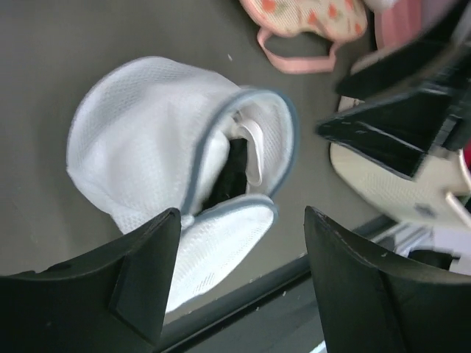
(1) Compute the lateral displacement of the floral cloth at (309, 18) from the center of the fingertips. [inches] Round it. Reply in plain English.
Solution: 4 in to the right to line up with the floral cloth at (309, 18).
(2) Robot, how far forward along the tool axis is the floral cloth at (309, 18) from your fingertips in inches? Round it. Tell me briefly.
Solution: Approx. 13 in.
